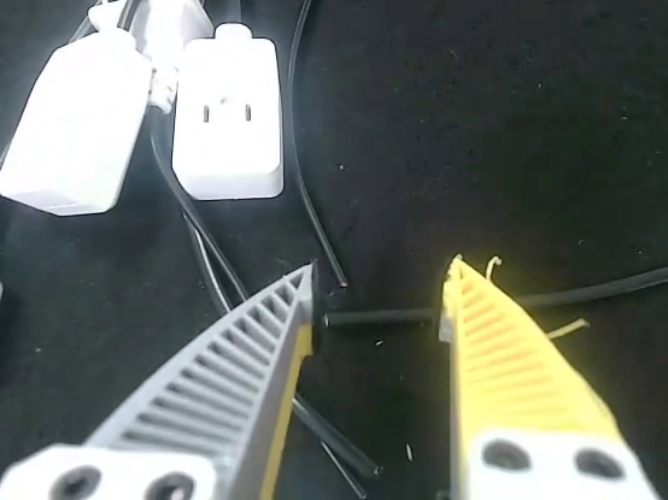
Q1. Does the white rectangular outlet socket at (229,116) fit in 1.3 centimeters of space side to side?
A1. no

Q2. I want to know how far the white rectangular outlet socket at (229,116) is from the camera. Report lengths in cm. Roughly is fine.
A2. 16 centimeters

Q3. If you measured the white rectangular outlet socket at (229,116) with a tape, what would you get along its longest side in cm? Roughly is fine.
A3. 6 centimeters

